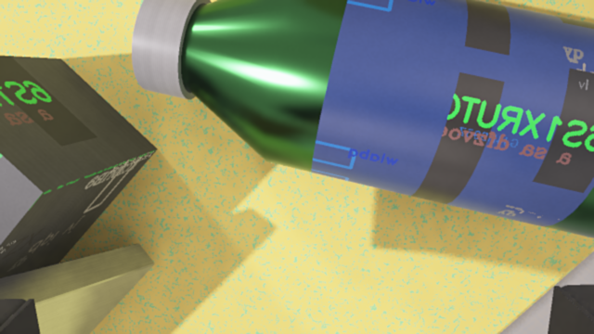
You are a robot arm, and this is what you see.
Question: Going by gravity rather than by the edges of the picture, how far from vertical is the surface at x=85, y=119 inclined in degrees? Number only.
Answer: 0

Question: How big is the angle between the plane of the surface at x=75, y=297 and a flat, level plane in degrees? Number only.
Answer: 74

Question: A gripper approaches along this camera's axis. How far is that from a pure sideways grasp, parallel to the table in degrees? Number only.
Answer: 77

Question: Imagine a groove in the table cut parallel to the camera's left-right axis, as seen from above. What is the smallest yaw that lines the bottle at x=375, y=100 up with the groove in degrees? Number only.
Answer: 12

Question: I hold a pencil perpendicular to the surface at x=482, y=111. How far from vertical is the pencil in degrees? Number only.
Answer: 3

